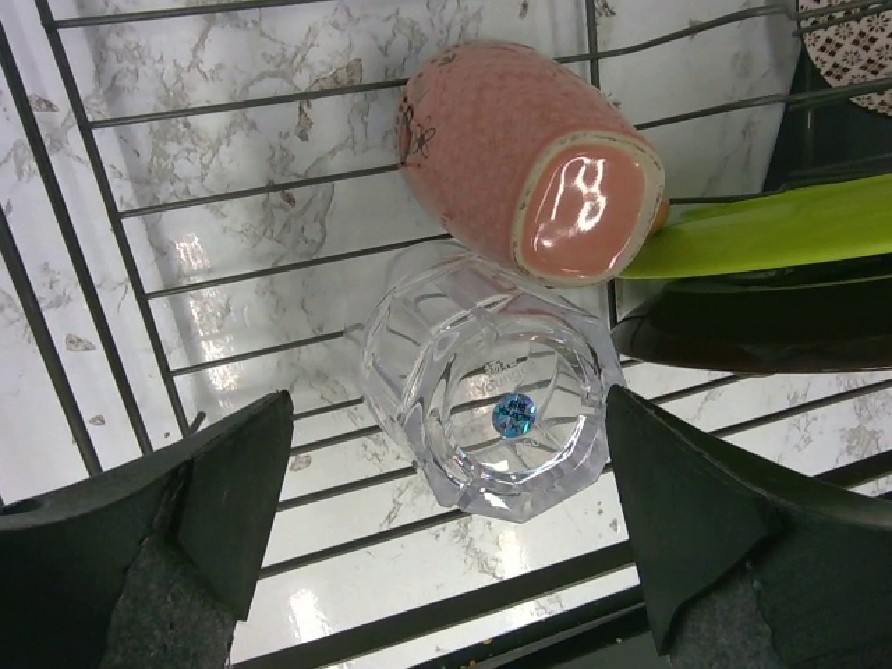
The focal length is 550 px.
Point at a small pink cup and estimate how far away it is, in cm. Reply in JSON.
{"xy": [531, 167], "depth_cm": 13.4}
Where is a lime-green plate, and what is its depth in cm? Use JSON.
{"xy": [838, 222], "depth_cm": 14.5}
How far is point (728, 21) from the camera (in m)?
0.254
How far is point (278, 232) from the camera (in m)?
0.227
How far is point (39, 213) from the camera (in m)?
0.204
